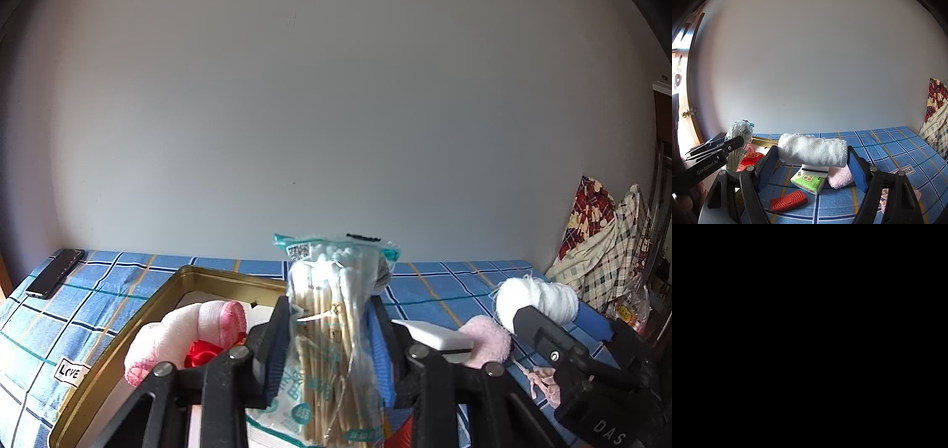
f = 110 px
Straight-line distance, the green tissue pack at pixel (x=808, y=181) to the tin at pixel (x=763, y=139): 23.5 cm.
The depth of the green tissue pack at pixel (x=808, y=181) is 19.9 cm.
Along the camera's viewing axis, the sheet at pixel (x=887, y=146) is 30.2 cm out.
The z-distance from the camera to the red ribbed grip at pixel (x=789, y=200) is 16.0 cm.
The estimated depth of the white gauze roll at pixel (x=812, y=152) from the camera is 10.3 cm.
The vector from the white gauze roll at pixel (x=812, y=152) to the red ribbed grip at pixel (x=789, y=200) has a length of 14.8 cm.
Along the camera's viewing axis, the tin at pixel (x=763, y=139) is 35.5 cm out.
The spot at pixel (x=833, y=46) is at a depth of 34.7 cm.
